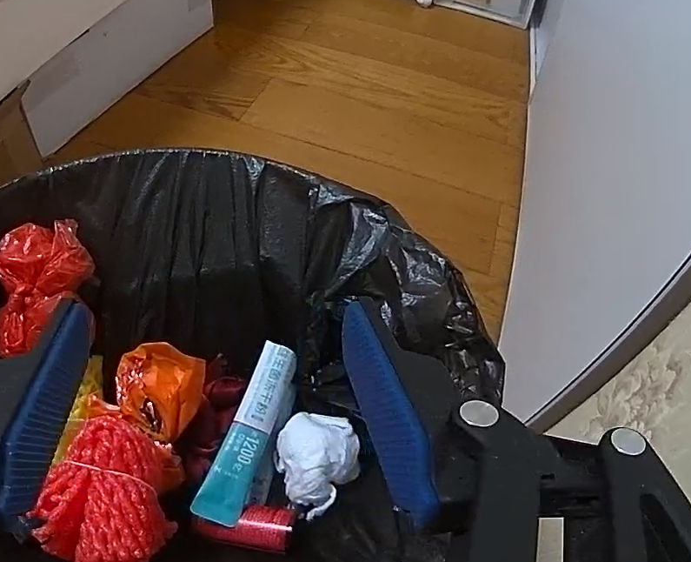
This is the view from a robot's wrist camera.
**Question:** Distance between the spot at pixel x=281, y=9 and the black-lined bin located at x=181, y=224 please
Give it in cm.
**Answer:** 134.6 centimetres

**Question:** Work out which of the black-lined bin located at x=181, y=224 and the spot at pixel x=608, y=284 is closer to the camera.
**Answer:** The black-lined bin located at x=181, y=224

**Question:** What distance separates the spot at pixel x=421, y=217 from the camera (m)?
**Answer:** 1.007 metres

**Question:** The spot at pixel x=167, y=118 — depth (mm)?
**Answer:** 1080 millimetres

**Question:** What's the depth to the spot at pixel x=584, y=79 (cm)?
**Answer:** 73.7 centimetres

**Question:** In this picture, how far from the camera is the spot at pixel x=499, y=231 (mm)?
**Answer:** 1004 millimetres

